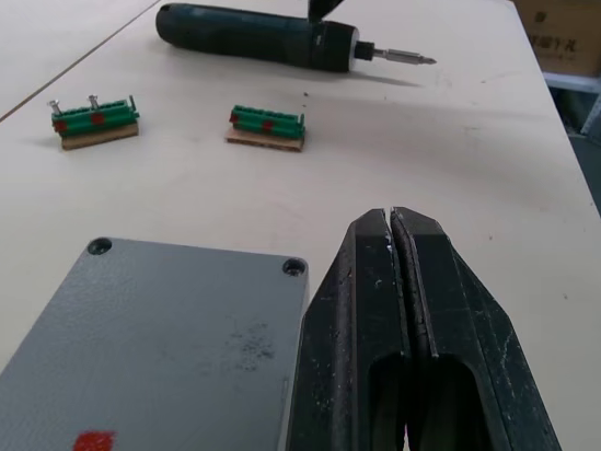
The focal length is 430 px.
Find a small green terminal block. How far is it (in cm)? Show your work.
Position in the image: (251, 119)
Edge pixels: (230, 117), (305, 127)
Span in the image = √((305 − 230)² + (127 − 117)²) = 76 px
Actual span ≈ 4.9 cm
Depth = focal length × actual span ÷ span in the image = 430 × 4.9 ÷ 76 = 27.7 cm
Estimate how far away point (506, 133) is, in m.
0.32
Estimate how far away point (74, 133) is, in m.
0.27
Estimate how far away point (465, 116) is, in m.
0.33
